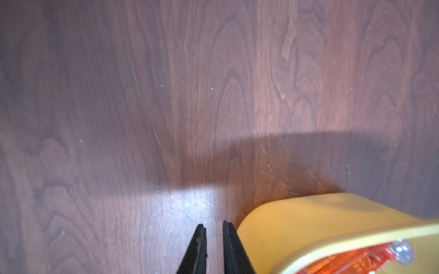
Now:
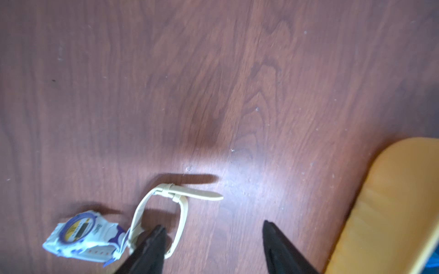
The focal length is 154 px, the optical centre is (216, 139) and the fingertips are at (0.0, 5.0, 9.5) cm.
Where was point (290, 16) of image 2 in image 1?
[53, 131]
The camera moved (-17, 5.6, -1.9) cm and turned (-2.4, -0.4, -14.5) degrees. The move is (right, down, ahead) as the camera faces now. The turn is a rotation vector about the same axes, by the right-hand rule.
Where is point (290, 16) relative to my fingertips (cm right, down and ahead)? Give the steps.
In image 1: (53, 131)
Lens distortion: small
With the camera's turn undone = (53, 131) rotated by (2.4, 0.4, 14.5) degrees = (62, 84)
Parallax in x = 62 − 290 = -228 px
Pixels from centre = 62 − 216 = -154 px
Depth = (focal length × move right − pixels from centre × move ahead) / parallax = (154 × (-17) − (-154) × (-1.9)) / (-228) = (-2618 − 292.6) / (-228) = -2910.6 / (-228) = 12.8 cm
Right of the camera ≈ 6.1 cm
Down from the camera ≈ -9.7 cm
Offset = (right, down, depth) − fingertips = (6.1, -9.7, 12.8) − (0.0, 5.0, 9.5) = (6.1, -14.7, 3.3) cm
Between the fingers? no
